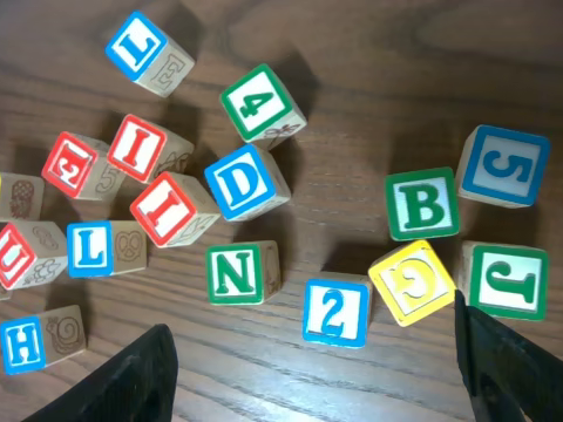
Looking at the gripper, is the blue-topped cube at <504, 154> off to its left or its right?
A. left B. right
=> B.
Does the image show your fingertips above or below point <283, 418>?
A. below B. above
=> B.
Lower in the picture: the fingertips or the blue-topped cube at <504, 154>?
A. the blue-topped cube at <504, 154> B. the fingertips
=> B.
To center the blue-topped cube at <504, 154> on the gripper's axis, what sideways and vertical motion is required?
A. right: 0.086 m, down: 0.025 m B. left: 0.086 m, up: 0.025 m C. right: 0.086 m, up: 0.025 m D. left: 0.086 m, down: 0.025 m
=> C.
